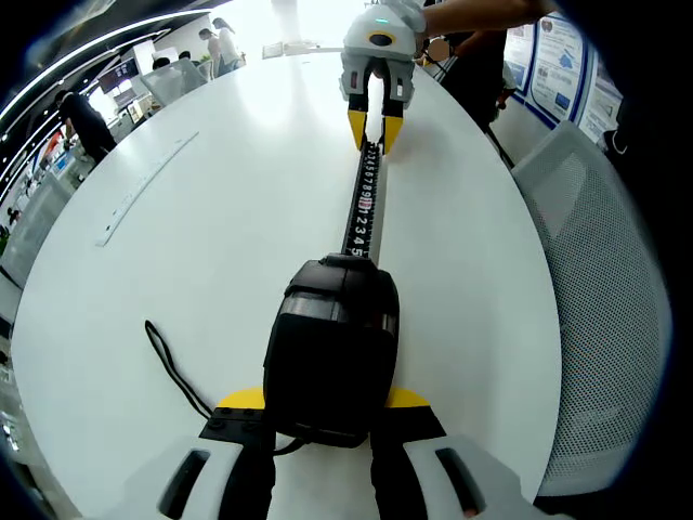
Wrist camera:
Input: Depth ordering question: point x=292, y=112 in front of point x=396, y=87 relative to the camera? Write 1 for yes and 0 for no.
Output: 0
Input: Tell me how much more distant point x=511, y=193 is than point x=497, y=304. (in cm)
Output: Around 7.3 centimetres deeper.
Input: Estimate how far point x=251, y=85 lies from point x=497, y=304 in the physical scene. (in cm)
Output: approx 84.5 centimetres
